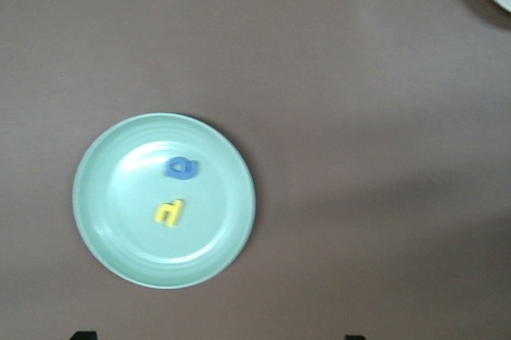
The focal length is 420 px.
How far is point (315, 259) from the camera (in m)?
0.51
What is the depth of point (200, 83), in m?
0.47
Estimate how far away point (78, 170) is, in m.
0.45
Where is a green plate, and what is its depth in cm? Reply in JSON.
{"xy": [164, 197], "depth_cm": 48.2}
